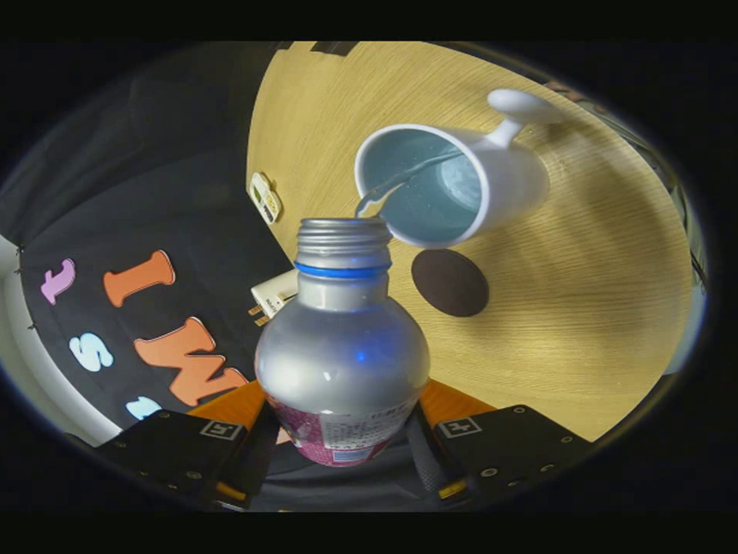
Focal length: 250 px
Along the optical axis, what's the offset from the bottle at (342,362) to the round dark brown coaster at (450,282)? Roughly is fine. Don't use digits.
Thirteen centimetres.
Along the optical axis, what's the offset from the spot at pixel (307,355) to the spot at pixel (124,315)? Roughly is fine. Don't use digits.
Thirty-five centimetres.
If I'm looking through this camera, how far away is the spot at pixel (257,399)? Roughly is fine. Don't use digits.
Nine centimetres.
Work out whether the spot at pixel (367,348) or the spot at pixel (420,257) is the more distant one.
The spot at pixel (420,257).
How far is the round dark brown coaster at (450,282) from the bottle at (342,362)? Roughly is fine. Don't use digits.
Sixteen centimetres.
